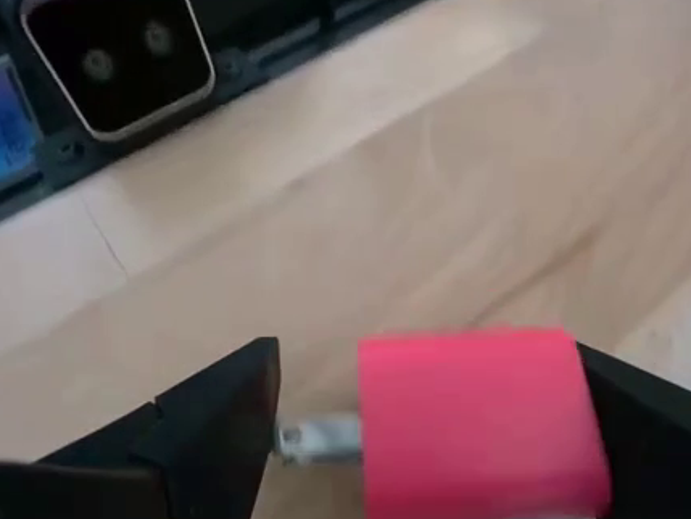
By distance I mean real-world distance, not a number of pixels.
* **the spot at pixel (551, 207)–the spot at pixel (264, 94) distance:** 4 inches.
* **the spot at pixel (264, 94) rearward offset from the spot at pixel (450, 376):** 4 inches.
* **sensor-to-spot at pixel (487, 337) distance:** 4 inches.
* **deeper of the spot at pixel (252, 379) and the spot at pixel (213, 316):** The spot at pixel (213, 316).
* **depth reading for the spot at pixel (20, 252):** 6 inches.
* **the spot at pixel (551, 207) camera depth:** 6 inches.
